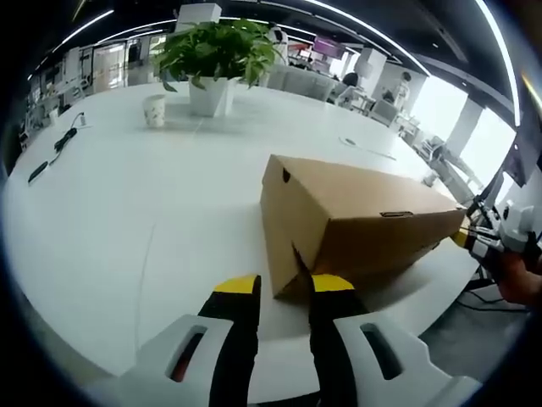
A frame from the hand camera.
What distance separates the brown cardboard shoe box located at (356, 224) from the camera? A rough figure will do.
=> about 93 mm
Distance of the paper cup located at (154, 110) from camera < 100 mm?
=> nope
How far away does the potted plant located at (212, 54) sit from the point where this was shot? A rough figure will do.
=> about 309 mm
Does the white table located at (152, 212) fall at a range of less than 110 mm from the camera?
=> nope
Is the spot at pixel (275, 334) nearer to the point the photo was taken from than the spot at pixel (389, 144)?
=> yep
